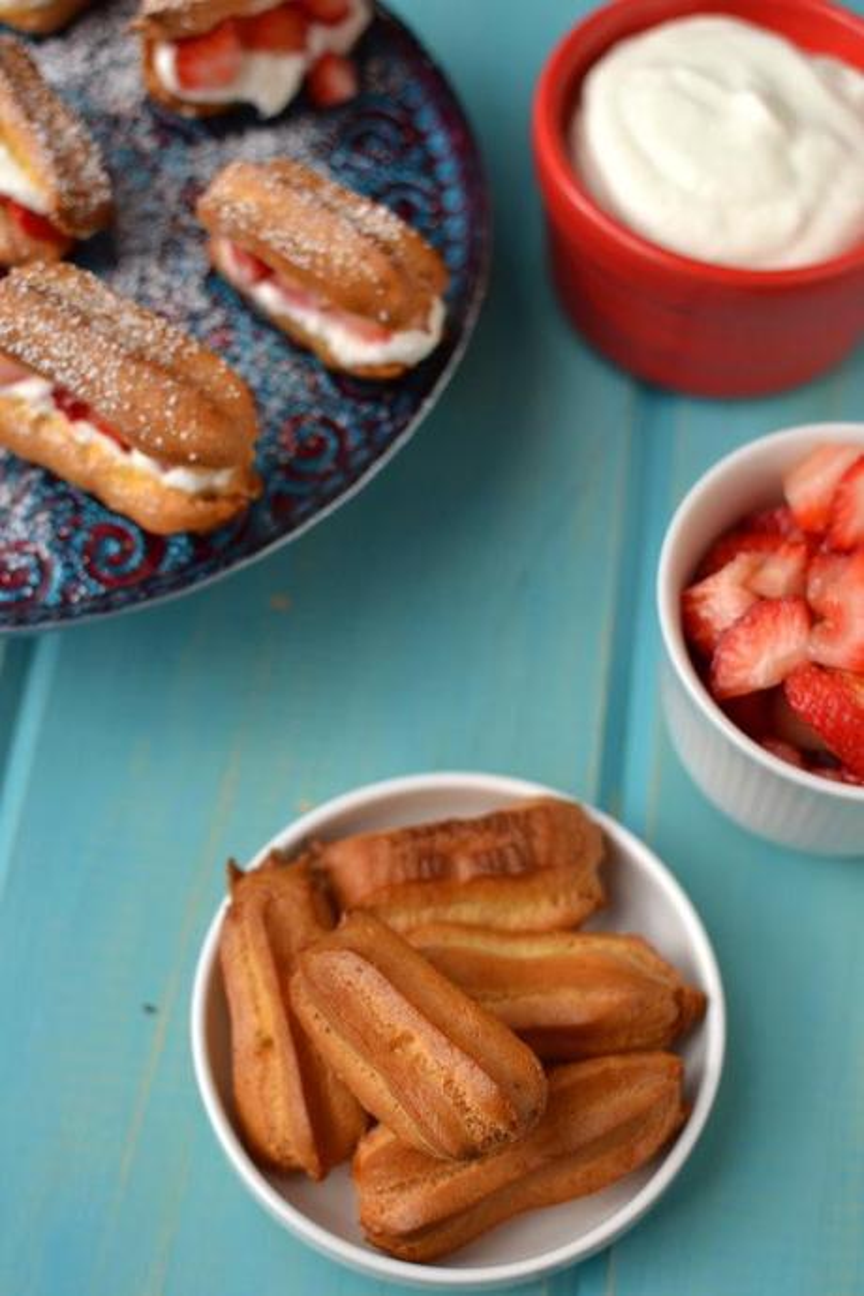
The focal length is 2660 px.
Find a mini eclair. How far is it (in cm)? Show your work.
Location: (526, 1169)
Edge pixels: (365, 1225), (680, 1090)
Apparent size = sqrt((680 - 365)**2 + (1225 - 1090)**2) = 343 px
Actual size ~ 9.8 cm
Depth = focal length * actual size / apparent size = 2660 * 9.8 / 343 = 76.0 cm
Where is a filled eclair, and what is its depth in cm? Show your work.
Location: (327, 265)
Edge pixels: (213, 183), (436, 344)
Apparent size = sqrt((436 - 213)**2 + (344 - 183)**2) = 275 px
Actual size ~ 9.1 cm
Depth = focal length * actual size / apparent size = 2660 * 9.1 / 275 = 88.0 cm
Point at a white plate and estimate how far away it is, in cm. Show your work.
Location: (534, 1229)
Edge pixels: (354, 1266), (609, 819)
Apparent size = sqrt((609 - 354)**2 + (1266 - 819)**2) = 515 px
Actual size ~ 15.1 cm
Depth = focal length * actual size / apparent size = 2660 * 15.1 / 515 = 78.0 cm
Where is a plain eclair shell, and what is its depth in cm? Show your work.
Location: (414, 1043)
Edge pixels: (307, 949), (519, 1137)
Apparent size = sqrt((519 - 307)**2 + (1137 - 949)**2) = 283 px
Actual size ~ 7.9 cm
Depth = focal length * actual size / apparent size = 2660 * 7.9 / 283 = 74.3 cm
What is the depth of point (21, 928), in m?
0.846
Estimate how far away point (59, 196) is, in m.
0.878
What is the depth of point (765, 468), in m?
0.831
